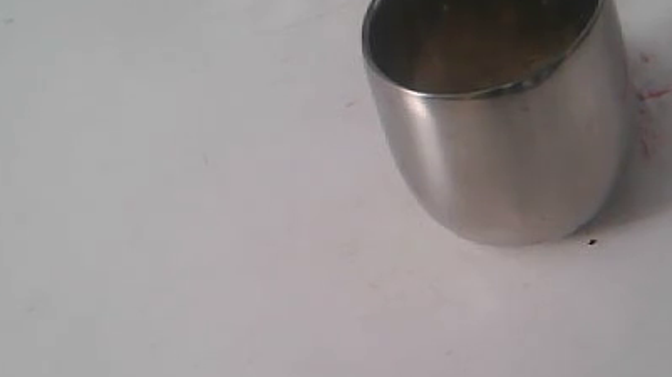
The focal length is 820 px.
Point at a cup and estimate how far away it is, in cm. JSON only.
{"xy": [493, 41], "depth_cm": 37.5}
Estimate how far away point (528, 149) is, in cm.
28.9
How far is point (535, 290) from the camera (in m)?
0.335
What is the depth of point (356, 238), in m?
0.379
